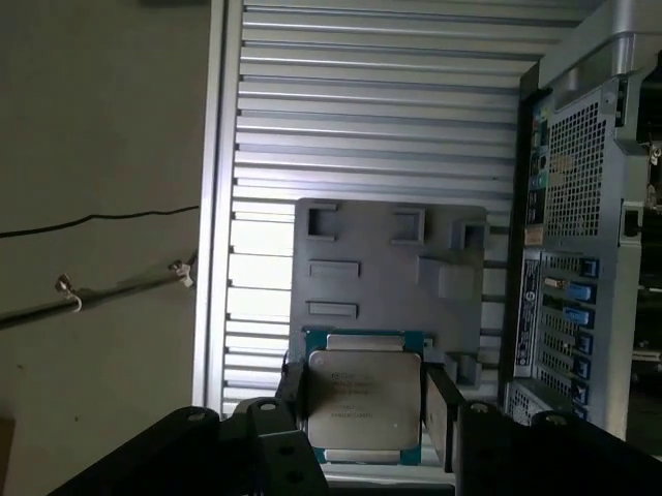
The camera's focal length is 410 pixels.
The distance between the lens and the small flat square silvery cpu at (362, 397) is 16 cm.
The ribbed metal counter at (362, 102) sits 47 cm from the camera.
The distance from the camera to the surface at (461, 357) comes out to 46 cm.
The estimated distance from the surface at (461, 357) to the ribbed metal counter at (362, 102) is 31 cm.
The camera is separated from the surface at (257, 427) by 10 cm.
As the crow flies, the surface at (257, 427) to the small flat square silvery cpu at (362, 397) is 6 cm.
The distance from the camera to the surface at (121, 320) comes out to 135 cm.
